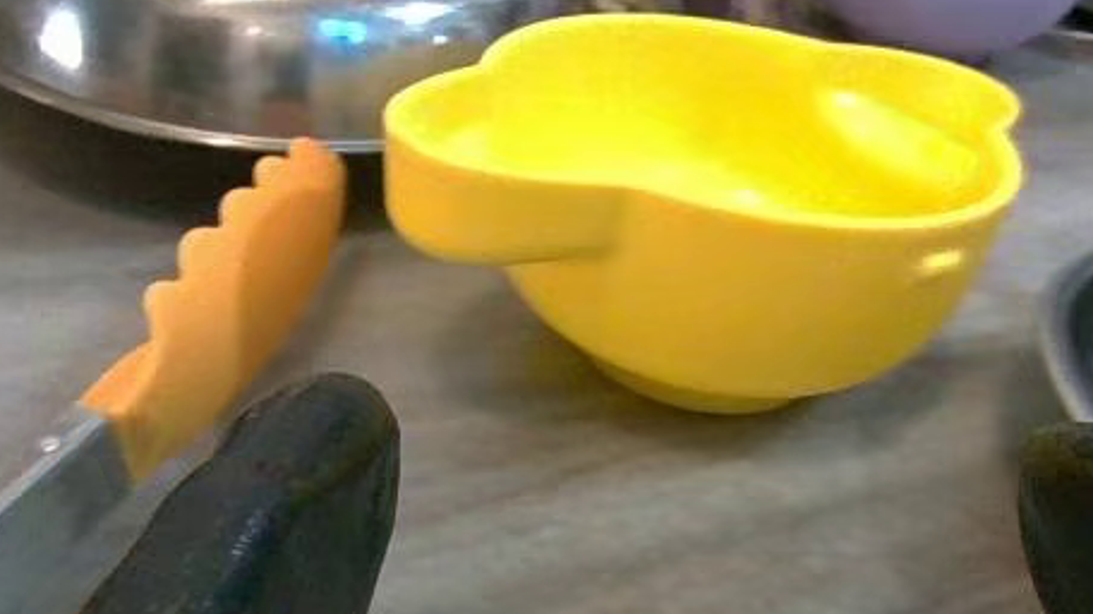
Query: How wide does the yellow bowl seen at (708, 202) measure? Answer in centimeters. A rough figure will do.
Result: 10
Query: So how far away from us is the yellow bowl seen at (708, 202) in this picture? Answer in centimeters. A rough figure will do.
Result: 15
